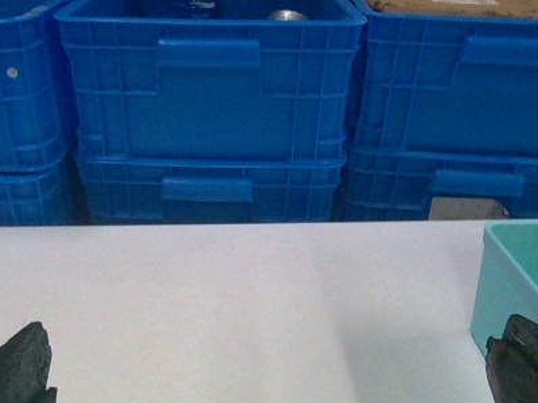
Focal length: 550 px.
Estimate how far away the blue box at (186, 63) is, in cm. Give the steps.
True span ≈ 29.0 cm
Opposite edges: (71, 63), (351, 63)
Span in the image = 351 - 71 = 280 px
Distance = focal length × true span / span in the image = 550 × 29.0 / 280 = 57.0 cm
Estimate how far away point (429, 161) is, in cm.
65.0
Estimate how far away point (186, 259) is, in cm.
53.9
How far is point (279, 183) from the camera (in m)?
0.630
